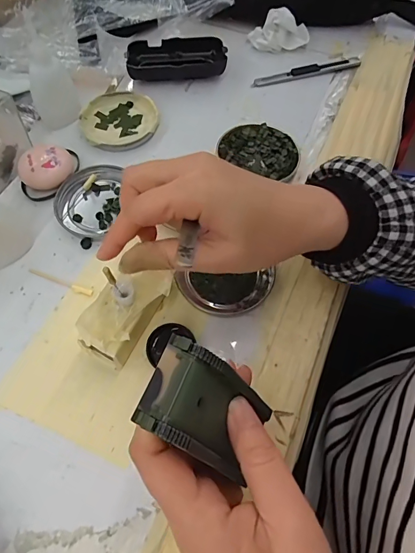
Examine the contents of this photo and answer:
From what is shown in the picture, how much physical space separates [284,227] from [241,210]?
0.030 metres

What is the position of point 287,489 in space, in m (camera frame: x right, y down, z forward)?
(0.036, 0.096, 0.187)

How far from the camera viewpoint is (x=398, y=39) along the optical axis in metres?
0.476

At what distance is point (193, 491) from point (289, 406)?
0.114 metres

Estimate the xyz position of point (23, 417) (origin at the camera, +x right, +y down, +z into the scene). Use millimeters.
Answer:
(-125, 95, 264)

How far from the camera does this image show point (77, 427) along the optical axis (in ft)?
0.866

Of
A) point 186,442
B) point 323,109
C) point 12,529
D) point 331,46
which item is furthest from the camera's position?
point 331,46

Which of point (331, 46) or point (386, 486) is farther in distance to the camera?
point (331, 46)

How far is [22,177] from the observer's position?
0.336 metres

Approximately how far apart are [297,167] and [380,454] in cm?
24.1

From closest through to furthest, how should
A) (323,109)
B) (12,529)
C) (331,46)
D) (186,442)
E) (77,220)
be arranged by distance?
1. (186,442)
2. (12,529)
3. (77,220)
4. (323,109)
5. (331,46)

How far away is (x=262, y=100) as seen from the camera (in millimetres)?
412

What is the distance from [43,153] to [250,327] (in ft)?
0.788

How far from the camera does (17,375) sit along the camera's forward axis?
27.5 centimetres

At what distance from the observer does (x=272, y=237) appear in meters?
0.225

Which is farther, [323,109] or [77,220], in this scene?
[323,109]

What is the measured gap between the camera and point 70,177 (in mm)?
347

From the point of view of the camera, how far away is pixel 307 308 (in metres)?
0.311

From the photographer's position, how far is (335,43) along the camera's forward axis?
46.0cm

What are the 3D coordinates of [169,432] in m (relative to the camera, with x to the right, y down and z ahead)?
(-0.017, 0.067, 0.173)

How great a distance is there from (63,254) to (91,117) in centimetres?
16.6

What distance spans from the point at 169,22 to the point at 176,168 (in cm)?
33.3

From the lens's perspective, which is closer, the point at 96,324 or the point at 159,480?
the point at 159,480
